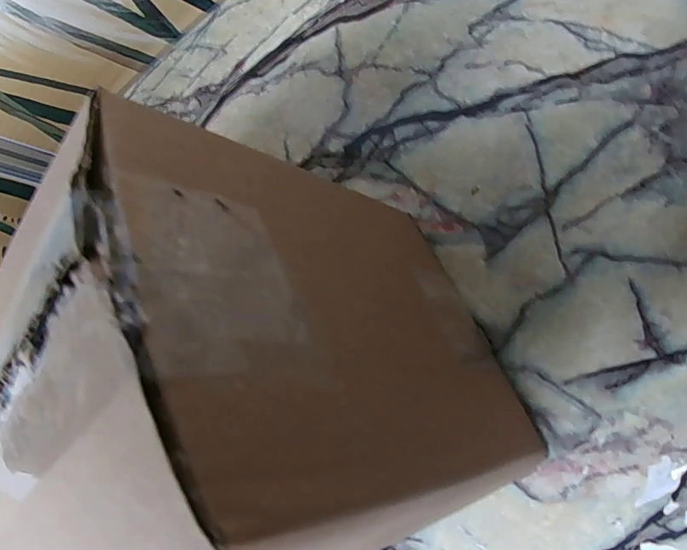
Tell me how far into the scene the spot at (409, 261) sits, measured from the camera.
23.4 centimeters

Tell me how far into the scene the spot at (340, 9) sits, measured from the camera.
33.5 centimeters

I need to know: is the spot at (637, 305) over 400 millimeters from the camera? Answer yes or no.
no

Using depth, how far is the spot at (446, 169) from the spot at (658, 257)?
11.0 centimeters

